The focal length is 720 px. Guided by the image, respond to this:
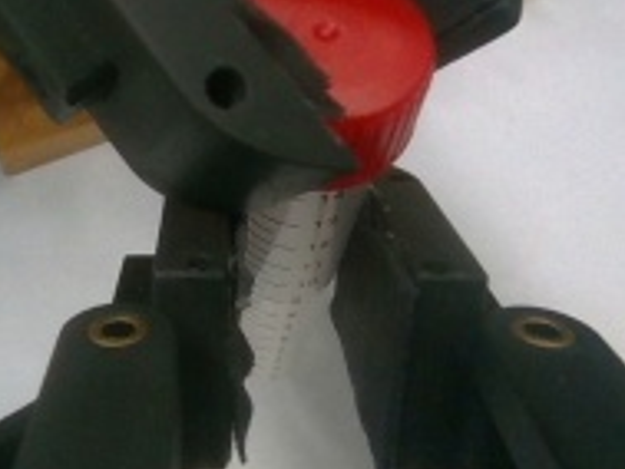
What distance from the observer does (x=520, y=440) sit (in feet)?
0.213

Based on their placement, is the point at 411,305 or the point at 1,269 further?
the point at 1,269

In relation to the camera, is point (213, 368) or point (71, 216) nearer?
point (213, 368)

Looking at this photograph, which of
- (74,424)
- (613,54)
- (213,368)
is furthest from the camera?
(613,54)

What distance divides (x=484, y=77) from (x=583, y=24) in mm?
54

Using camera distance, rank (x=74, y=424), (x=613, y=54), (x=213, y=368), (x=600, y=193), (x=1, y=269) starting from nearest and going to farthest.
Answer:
(x=74, y=424) → (x=213, y=368) → (x=1, y=269) → (x=600, y=193) → (x=613, y=54)

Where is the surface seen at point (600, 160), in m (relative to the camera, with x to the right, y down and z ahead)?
(0.103, -0.028, 0.274)

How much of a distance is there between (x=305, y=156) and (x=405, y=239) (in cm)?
1.5

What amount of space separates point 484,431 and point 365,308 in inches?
0.78

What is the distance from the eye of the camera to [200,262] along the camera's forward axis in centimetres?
7.6

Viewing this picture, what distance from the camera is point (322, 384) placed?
0.223 meters

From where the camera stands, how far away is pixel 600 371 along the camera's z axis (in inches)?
2.78

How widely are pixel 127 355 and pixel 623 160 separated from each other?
0.813 ft

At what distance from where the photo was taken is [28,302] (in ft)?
0.740

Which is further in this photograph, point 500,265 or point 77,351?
point 500,265

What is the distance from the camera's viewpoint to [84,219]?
0.794 ft

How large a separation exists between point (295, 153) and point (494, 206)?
0.187m

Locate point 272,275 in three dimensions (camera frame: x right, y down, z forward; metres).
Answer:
(-0.006, 0.005, 0.096)

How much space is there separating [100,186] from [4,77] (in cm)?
5.5

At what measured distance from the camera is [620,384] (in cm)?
6.9

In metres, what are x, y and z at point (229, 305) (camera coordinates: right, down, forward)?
(-0.009, 0.008, 0.077)

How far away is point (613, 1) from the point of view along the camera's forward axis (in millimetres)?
315

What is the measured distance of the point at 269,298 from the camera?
9.9cm
